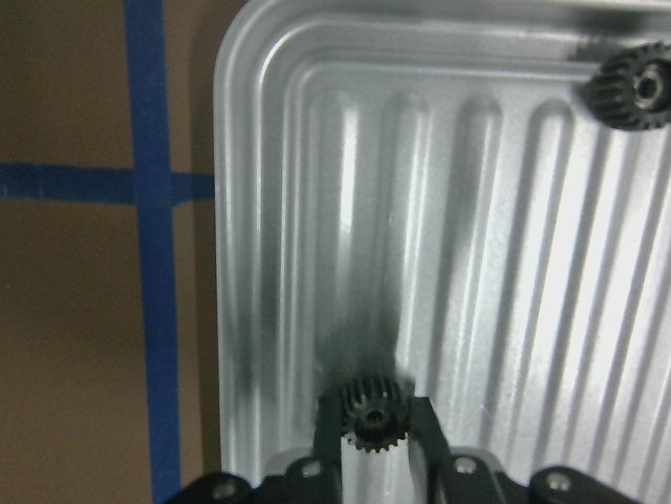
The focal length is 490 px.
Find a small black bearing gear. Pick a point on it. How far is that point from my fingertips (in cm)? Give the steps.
Where the fingertips would meet: pixel (373, 427), depth ≈ 16.0 cm
Small black bearing gear: pixel (627, 95), depth ≈ 12.2 cm
Forward = object depth - fingertip depth = 12.2 - 16.0 = -3.8 cm
Right of the fingertips ≈ 6.1 cm
Down from the fingertips ≈ -9.7 cm
Distance = sqrt(forward^2 + right^2 + down^2) = sqrt((-3.8)^2 + 6.1^2 + (-9.7)^2) = 12.1 cm
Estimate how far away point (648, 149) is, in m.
0.139
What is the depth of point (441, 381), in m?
0.157
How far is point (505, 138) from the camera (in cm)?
13.6
